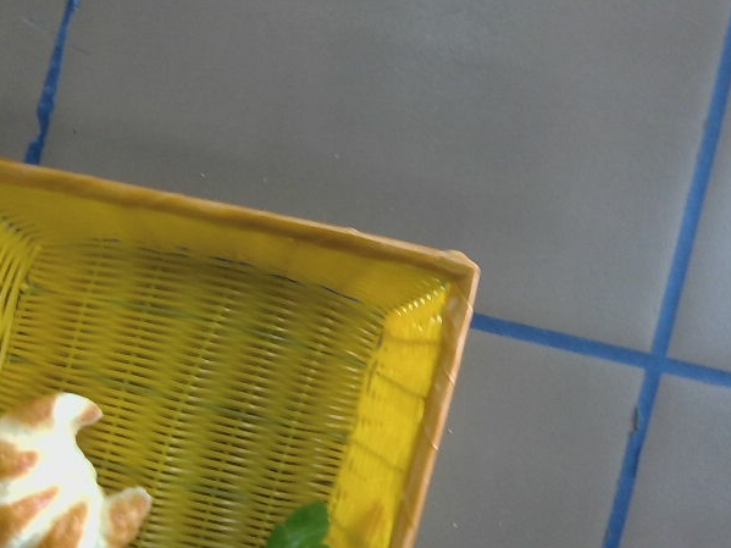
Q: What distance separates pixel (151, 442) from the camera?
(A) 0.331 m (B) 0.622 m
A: (A) 0.331 m
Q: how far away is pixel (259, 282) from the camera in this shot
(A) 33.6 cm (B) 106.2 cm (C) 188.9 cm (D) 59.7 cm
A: (A) 33.6 cm
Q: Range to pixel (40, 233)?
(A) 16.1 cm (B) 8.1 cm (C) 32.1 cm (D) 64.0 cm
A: (C) 32.1 cm
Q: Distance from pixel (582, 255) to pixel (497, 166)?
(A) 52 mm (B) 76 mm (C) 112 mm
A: (B) 76 mm
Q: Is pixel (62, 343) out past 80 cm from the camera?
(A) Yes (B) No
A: (B) No
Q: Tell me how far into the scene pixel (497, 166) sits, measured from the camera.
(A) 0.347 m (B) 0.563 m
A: (A) 0.347 m
